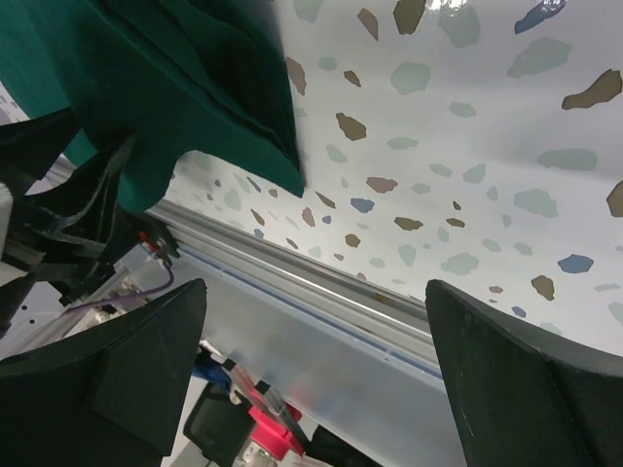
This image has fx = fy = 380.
Question: If you measured straight from the spot at (365, 362) to the spot at (323, 190) with a ruler, what would you get? I need it in inches. No need to be exact.
Answer: 10 in

Question: Which is farther away in this picture, the spot at (1, 277) or the spot at (492, 238)?
Answer: the spot at (492, 238)

Question: Is the spot at (268, 43) nearer the camera than the spot at (27, 368), or is it the reverse?
Answer: the spot at (27, 368)

